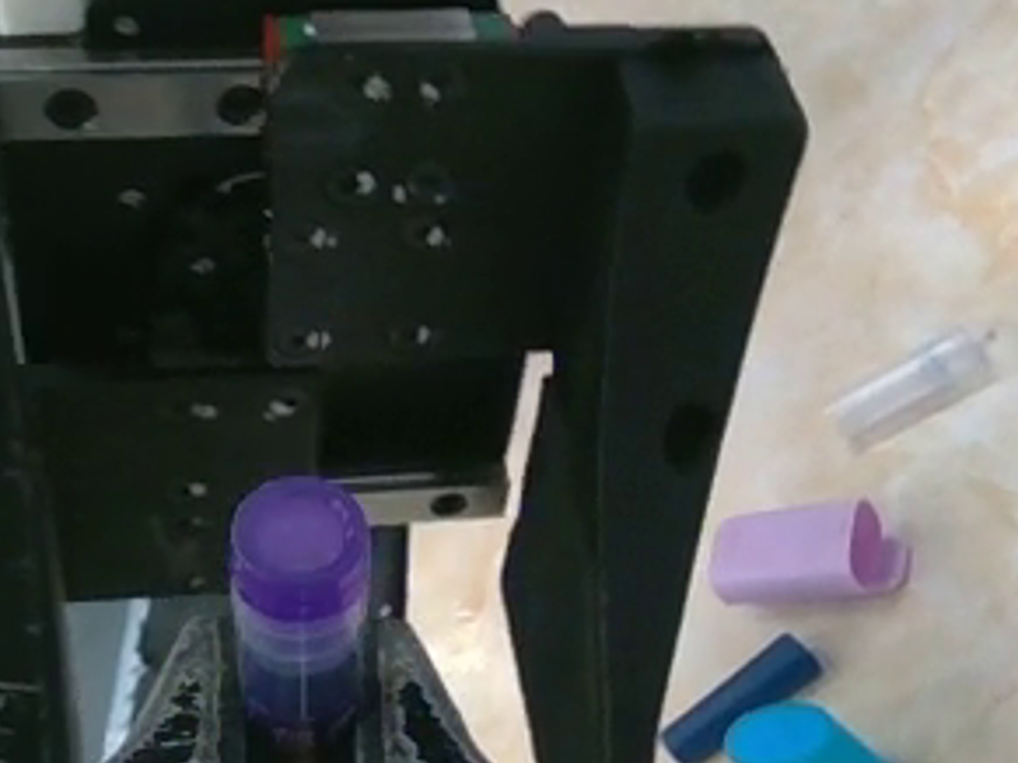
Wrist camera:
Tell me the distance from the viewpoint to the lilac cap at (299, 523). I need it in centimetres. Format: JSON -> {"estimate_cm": 11.3}
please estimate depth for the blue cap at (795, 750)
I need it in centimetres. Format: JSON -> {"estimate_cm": 31.5}
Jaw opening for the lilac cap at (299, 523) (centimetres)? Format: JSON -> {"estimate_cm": 1.0}
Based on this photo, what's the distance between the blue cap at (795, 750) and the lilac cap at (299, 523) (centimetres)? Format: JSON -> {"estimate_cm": 23.1}
